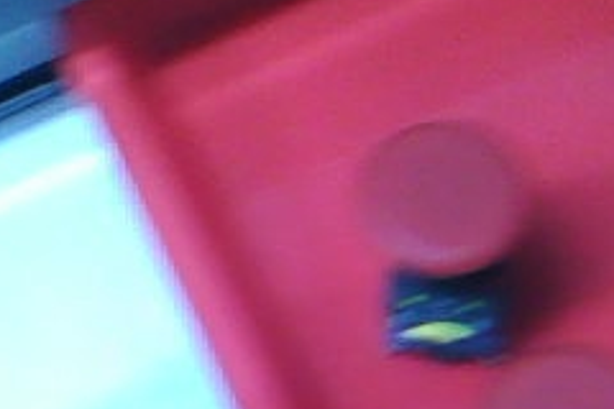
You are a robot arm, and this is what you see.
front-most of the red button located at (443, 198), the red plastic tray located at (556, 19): The red button
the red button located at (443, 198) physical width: 3.4cm
